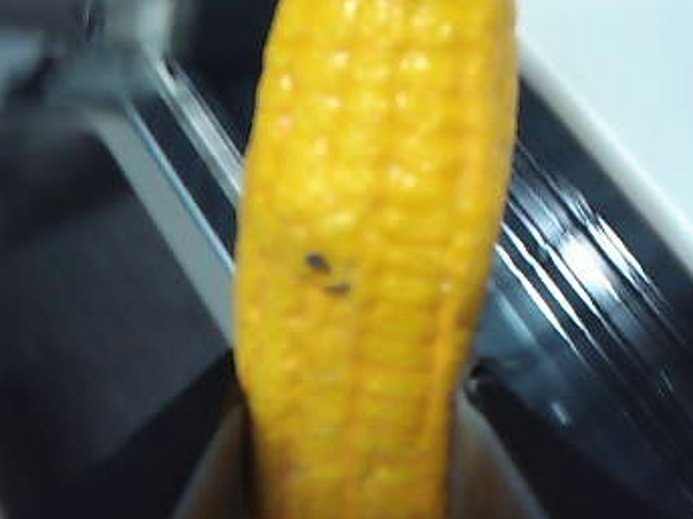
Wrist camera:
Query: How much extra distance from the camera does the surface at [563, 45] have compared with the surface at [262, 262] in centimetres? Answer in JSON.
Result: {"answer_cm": 5.7}
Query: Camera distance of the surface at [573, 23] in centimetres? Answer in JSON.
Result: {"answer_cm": 16.9}
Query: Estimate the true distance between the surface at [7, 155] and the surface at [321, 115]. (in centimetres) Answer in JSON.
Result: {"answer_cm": 28.3}
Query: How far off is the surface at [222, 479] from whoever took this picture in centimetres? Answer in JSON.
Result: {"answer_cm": 10.8}
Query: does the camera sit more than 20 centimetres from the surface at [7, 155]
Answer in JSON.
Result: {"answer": true}
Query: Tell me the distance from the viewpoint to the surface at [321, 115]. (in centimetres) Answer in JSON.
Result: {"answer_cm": 10.2}
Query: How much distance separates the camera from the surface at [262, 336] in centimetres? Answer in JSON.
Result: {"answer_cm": 11.1}
